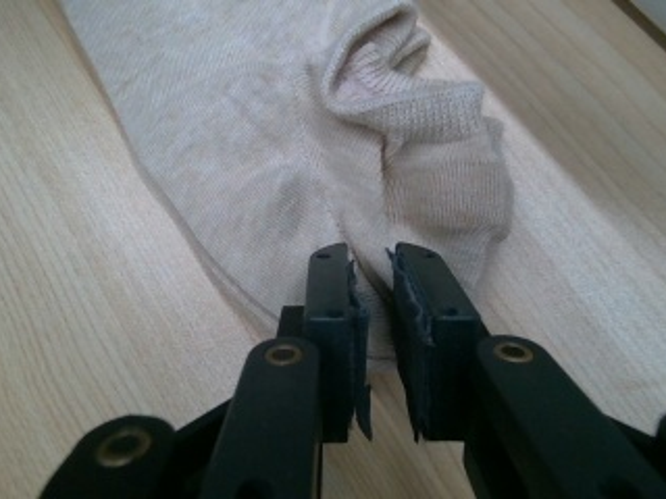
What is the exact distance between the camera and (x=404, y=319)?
0.078 metres

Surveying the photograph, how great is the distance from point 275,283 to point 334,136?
3.6 centimetres

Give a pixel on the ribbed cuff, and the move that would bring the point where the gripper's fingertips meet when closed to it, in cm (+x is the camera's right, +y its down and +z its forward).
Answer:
(436, 134), offset (1.3, -3.1, -1.7)

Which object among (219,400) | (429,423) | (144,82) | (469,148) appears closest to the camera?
(429,423)

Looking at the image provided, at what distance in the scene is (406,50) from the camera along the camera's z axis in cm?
12.4

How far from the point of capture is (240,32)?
0.137 metres

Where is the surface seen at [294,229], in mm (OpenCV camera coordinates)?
(-9, -4, 103)

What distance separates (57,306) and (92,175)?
38 millimetres

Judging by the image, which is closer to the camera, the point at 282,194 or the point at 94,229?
the point at 282,194

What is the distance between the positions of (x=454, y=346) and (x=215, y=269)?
0.074 m

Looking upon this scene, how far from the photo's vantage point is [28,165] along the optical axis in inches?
5.26

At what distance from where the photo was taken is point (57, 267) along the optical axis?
0.126 m

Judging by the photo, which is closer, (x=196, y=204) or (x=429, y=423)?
(x=429, y=423)

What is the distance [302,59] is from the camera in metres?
0.126

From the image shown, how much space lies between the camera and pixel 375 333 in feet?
0.306

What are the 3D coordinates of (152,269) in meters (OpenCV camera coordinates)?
(-0.049, 0.005, 0.124)

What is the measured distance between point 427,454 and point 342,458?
0.068 ft

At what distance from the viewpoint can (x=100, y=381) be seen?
0.119m
